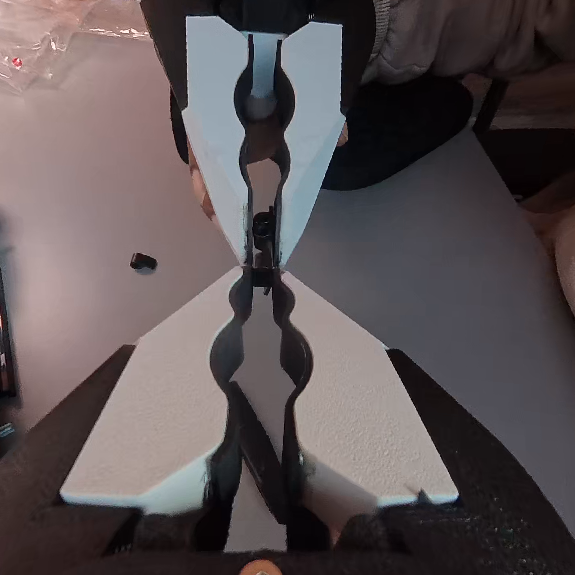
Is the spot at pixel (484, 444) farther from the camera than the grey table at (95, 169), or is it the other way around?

the grey table at (95, 169)

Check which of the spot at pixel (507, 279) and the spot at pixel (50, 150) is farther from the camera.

the spot at pixel (50, 150)

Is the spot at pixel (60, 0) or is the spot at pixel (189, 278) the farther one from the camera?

the spot at pixel (60, 0)

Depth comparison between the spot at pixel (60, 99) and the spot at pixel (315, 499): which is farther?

the spot at pixel (60, 99)

